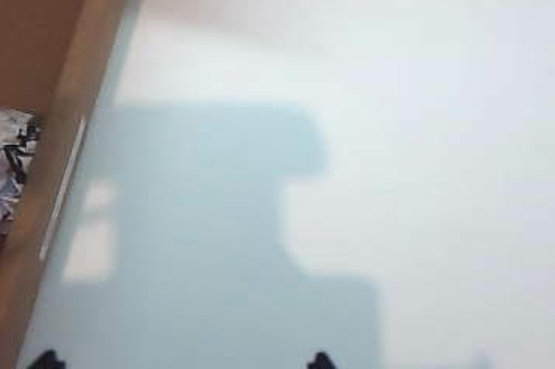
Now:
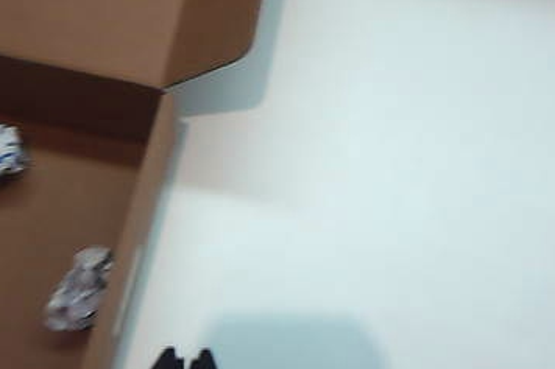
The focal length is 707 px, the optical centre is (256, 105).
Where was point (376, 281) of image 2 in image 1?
[436, 175]
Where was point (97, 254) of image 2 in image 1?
[14, 123]
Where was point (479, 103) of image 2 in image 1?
out of view
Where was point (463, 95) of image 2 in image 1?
out of view
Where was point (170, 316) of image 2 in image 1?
[131, 218]
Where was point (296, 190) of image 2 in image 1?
[327, 35]
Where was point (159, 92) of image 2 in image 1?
out of view
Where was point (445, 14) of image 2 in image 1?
out of view
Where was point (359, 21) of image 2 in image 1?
out of view
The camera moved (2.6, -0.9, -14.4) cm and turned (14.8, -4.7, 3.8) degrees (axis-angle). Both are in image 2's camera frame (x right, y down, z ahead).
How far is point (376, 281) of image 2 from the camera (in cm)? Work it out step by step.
Match in image 1: (436, 175)
Lens distortion: small
With the camera's turn undone = (436, 175) rotated by (-14.8, 4.7, -3.8) degrees = (524, 358)
Shift in x = 524 - 376 = 148 px
Pixels from centre = 524 - 256 = 268 px
Depth = (focal length * move right - pixels from centre * move ahead) / shift = (707 * 2.6 - 268 * (-14.4)) / 148 = (1838.2 - (-3859.2)) / 148 = 5697.4 / 148 = 38.5 cm
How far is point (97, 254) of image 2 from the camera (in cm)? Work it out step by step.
Match in image 1: (14, 123)
Lens distortion: small
With the camera's turn undone = (14, 123) rotated by (-14.8, 4.7, -3.8) degrees = (76, 323)
Shift in y = 323 - 254 = 69 px
Pixels from centre = 323 - 105 = 218 px
Depth = (focal length * move down - pixels from centre * move ahead) / shift = (707 * (-0.9) - 218 * (-14.4)) / 69 = (-636.3 - (-3139.2)) / 69 = 2502.9 / 69 = 36.3 cm
